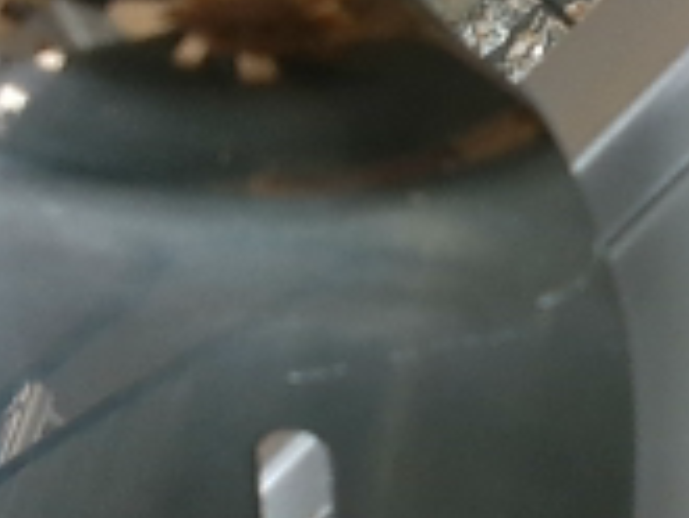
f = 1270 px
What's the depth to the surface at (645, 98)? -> About 0.133 m.
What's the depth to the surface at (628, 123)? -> About 0.134 m.
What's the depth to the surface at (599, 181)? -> About 0.135 m.
